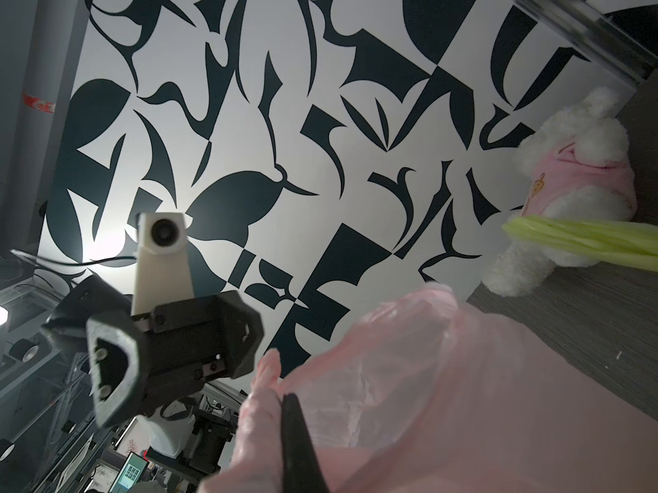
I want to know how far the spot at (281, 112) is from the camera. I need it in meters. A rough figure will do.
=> approx. 0.55 meters
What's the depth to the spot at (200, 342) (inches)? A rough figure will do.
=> approx. 8 inches
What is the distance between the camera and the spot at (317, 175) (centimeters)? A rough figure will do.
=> approx. 60 centimeters
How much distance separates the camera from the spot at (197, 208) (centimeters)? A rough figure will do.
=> approx. 60 centimeters
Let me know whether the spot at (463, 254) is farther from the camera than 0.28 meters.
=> yes
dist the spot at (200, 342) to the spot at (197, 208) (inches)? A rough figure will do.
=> approx. 18 inches
